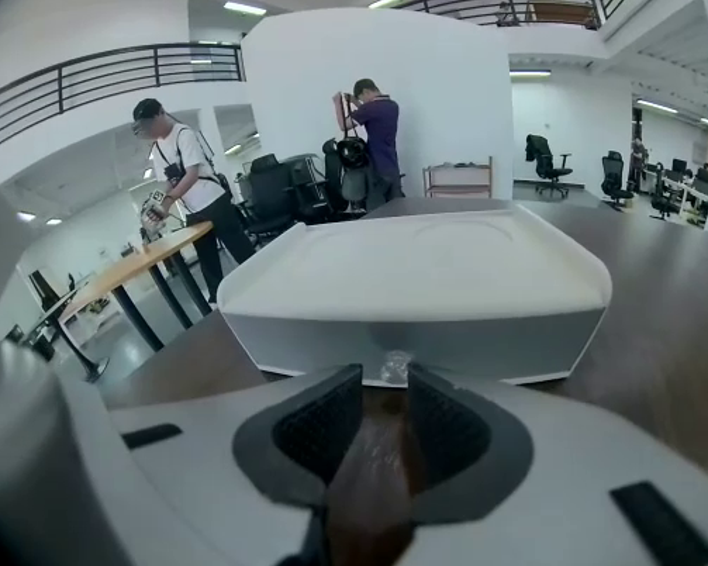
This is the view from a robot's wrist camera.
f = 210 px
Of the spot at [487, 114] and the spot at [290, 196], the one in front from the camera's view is the spot at [487, 114].
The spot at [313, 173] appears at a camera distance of 2.6 meters.
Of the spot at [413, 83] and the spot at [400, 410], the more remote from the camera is the spot at [413, 83].
